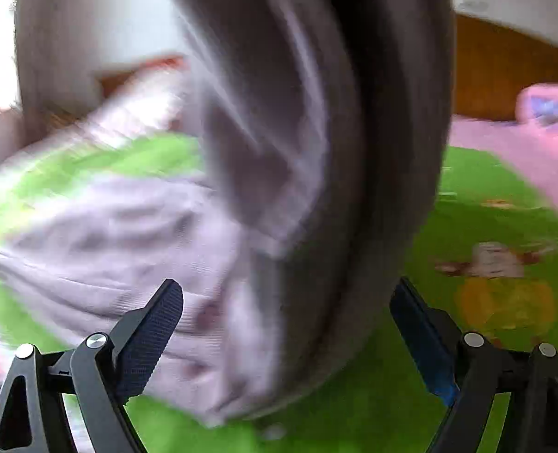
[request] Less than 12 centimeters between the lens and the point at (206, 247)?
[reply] No
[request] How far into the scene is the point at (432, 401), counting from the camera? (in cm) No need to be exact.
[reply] 12 centimeters
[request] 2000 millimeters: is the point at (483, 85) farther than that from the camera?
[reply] No
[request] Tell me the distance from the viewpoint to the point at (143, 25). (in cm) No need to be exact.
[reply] 149 centimeters
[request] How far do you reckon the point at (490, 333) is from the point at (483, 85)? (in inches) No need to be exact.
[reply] 63 inches
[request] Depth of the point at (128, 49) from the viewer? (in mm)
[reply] 1612 millimeters
